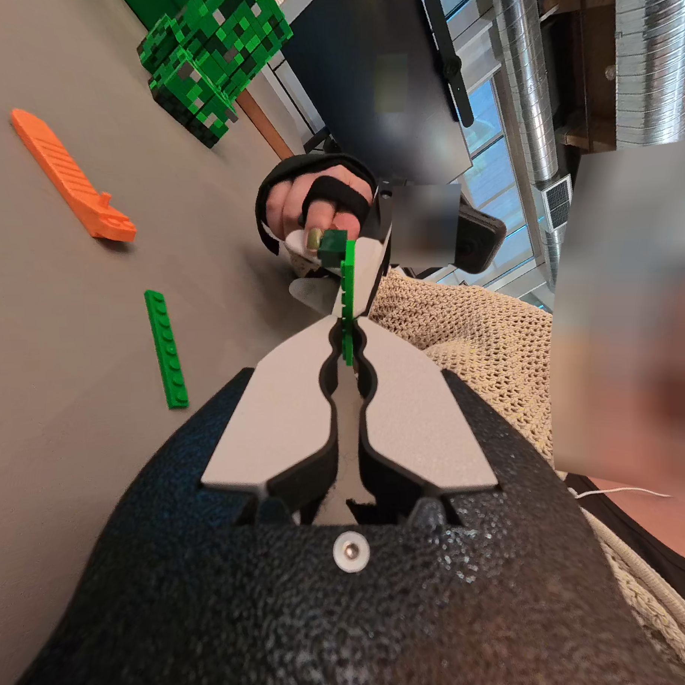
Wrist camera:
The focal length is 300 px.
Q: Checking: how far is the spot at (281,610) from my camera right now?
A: 4.4 centimeters
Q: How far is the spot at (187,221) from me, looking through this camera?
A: 22.8 centimeters
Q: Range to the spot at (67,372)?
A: 10.8 centimeters
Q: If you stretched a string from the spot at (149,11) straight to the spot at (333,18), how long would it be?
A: 241.2 centimeters
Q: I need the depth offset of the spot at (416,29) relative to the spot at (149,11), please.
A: 176.5 centimeters
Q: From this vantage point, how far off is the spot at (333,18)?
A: 203.0 centimeters
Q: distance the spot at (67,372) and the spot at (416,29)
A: 310.6 centimeters
